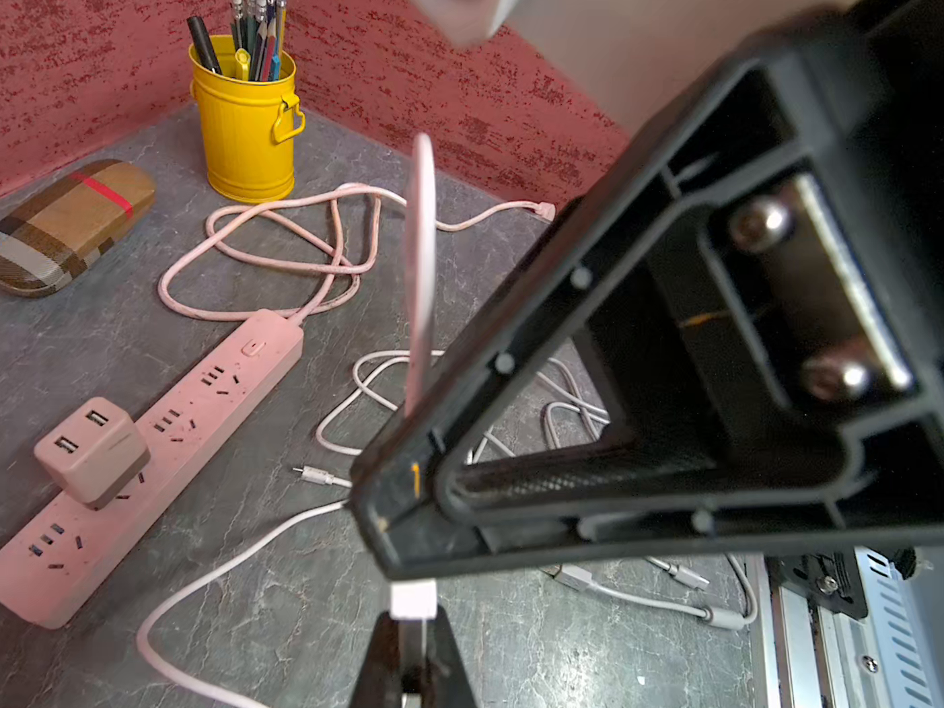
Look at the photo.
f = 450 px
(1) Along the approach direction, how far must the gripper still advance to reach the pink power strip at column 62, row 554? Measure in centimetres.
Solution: Approx. 11.2 cm.
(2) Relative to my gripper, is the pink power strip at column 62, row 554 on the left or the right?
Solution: Confirmed: left.
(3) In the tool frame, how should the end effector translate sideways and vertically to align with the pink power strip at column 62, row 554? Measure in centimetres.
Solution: Shift 18.4 cm to the left and 10.1 cm down.
